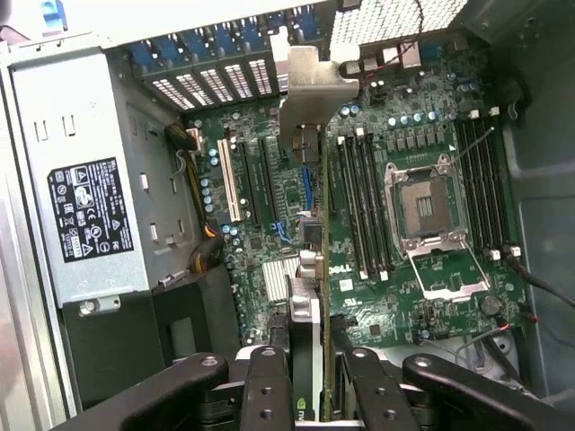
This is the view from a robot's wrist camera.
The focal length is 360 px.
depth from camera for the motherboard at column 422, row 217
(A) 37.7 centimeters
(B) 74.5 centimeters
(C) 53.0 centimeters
(A) 37.7 centimeters
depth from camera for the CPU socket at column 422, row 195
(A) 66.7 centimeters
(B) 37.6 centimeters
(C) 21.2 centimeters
(B) 37.6 centimeters
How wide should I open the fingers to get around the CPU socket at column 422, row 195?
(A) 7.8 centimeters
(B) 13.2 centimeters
(A) 7.8 centimeters
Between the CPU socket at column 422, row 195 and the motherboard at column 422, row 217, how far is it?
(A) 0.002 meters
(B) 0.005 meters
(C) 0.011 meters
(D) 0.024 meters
(D) 0.024 meters
